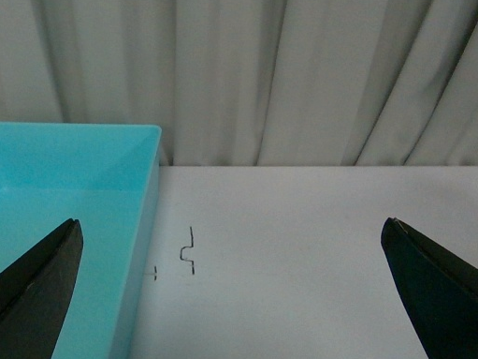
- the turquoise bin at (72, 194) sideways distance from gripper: Left 6.8 inches
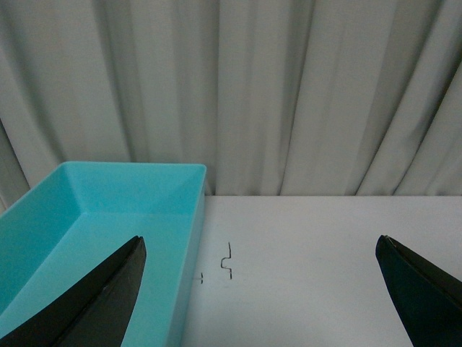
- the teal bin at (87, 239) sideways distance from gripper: Left 9.4 inches
